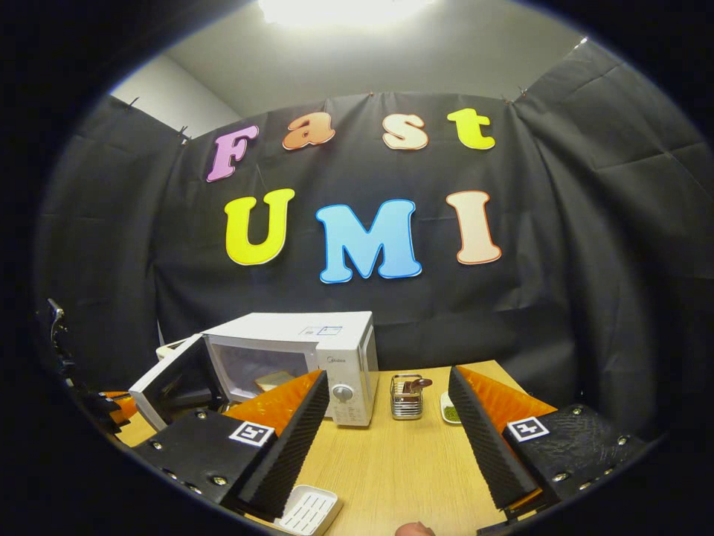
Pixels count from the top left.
Query: How much distance separates the camera from the spot at pixel <358, 450>?
Result: 333 millimeters.
Query: Which lies at a shorter distance from the camera: the spot at pixel <489, 207> or the spot at pixel <215, 260>?
Result: The spot at pixel <489, 207>.
Query: Let me know whether the spot at pixel <255, 159> is farther from the camera than 500 millimeters.
Result: Yes.
Query: the spot at pixel <482, 120> further than 2000 millimeters from cam
Result: No.
Query: What distance is the spot at pixel <557, 182> from the camera at?
Result: 586 millimeters.
Query: What's the range from the camera to the spot at pixel <470, 206>?
Result: 759 millimeters.
